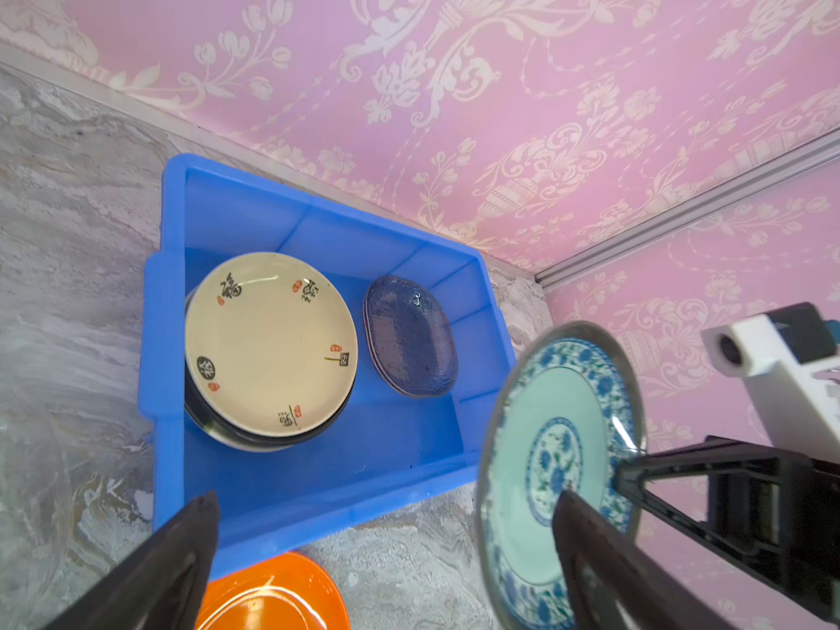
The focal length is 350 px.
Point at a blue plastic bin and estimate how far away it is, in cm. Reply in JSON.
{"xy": [398, 451], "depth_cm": 38.3}
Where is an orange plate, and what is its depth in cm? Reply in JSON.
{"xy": [282, 594], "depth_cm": 26.7}
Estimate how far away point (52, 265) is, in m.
0.255
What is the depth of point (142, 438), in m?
0.252
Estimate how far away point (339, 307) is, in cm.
35.1
